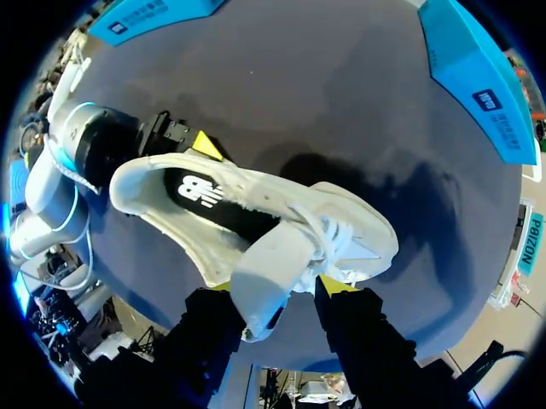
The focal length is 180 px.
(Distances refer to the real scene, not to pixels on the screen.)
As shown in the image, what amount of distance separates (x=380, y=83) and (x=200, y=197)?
27.5cm

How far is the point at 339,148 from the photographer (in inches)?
7.83

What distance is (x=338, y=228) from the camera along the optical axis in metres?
0.126

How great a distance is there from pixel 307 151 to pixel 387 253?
0.145m

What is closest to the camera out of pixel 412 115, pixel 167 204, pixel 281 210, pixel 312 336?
pixel 281 210

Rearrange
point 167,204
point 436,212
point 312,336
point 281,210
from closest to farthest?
point 281,210 < point 167,204 < point 436,212 < point 312,336

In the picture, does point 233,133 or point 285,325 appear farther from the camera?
point 285,325

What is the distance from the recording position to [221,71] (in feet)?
0.592

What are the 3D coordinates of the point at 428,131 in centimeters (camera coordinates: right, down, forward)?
(21.7, -11.8, 18.7)

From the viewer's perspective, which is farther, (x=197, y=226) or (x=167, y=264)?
(x=167, y=264)

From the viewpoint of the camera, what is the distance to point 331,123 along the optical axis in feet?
0.634

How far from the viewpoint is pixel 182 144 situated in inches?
6.46

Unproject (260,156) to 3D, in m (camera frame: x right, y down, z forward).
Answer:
(-0.029, -0.063, 0.203)

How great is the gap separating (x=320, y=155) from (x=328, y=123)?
0.139 feet

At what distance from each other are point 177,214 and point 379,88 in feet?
0.981

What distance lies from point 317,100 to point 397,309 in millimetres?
361

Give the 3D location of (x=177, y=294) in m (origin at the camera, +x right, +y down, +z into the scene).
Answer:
(-0.187, 0.147, 0.245)

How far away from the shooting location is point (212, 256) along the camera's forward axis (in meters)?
0.144

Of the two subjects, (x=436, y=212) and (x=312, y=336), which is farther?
(x=312, y=336)

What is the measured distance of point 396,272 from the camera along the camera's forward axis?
0.746ft

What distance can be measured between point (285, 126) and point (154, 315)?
1.442ft

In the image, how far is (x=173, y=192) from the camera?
0.172 meters

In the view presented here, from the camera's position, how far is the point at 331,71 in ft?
0.587
